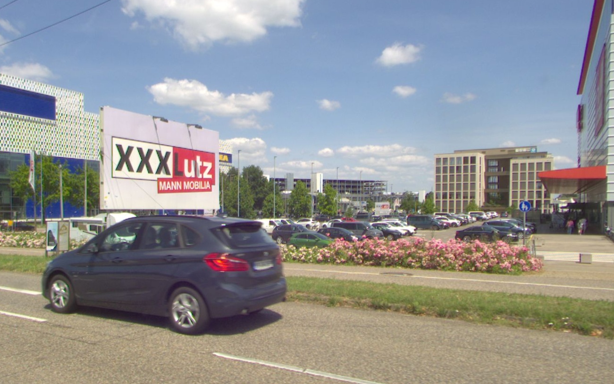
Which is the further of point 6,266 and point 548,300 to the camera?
point 6,266

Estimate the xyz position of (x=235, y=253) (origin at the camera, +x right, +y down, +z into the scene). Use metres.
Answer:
(-0.92, 0.75, 5.77)

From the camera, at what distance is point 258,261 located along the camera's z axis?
5.74 metres

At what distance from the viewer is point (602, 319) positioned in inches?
268

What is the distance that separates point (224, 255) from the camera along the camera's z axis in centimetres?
588

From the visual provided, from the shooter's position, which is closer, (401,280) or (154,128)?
(401,280)

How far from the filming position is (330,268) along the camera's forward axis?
42.5 ft

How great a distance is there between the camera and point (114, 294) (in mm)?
6453

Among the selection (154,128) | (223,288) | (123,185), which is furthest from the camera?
(154,128)

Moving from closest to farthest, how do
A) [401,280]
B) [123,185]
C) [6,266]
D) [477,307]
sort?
[477,307] → [401,280] → [6,266] → [123,185]

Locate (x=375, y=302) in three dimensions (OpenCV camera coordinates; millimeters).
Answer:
(1132, 1776, 7858)

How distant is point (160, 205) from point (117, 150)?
3479 millimetres

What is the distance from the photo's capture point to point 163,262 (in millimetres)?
6096

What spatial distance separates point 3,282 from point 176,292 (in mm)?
6934

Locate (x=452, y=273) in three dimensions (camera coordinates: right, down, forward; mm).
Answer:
(3562, 1956, 11904)

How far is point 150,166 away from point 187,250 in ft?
51.6

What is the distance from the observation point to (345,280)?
9.82m

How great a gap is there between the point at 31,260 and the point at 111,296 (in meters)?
8.28

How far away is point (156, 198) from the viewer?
21.5 m

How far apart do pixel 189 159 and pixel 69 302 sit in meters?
17.2

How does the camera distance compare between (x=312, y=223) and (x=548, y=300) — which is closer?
(x=548, y=300)

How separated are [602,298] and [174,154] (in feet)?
61.0

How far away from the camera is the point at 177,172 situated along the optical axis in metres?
22.8
